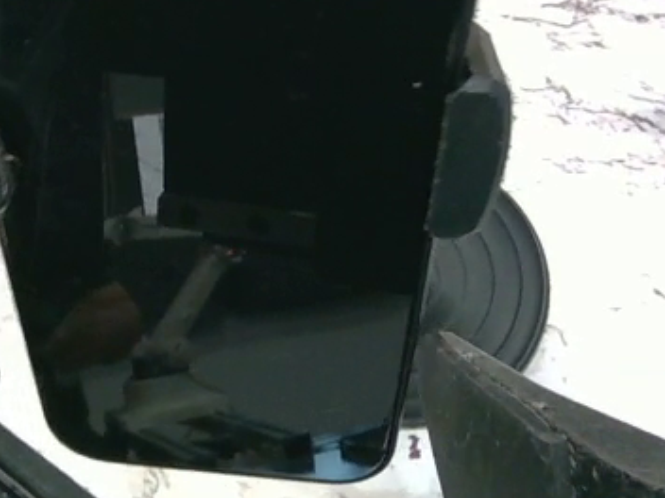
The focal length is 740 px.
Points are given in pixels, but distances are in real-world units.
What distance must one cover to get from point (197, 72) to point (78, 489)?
0.919 ft

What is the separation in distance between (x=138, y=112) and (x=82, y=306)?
0.124 ft

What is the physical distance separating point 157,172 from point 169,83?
0.014 meters

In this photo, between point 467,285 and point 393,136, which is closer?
point 393,136

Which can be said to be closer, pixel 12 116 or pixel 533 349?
pixel 12 116

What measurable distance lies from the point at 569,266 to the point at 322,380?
20.3cm

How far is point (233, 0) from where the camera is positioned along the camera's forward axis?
9.1 centimetres

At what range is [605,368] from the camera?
0.294 meters

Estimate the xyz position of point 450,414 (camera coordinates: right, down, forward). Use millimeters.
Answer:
(20, 29, 134)

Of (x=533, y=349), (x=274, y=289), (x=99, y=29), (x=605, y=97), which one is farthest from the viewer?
(x=605, y=97)

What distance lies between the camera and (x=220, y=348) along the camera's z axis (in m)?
0.123

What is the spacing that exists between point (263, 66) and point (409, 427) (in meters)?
0.225

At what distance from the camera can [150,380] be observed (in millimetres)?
129

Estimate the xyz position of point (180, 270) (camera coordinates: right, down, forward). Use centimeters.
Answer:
(-2.4, 0.3, 11.5)

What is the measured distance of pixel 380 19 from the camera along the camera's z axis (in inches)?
3.63

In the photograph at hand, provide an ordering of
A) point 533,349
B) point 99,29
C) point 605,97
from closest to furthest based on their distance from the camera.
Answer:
1. point 99,29
2. point 533,349
3. point 605,97

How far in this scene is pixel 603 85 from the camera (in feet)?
1.051

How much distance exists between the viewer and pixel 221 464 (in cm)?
14.2

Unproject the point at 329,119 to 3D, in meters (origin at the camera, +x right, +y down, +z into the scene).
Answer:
(-0.001, -0.017, 0.100)

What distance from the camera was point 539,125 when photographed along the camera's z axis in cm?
32.2

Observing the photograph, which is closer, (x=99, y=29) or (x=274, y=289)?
(x=99, y=29)

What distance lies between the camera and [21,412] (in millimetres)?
336
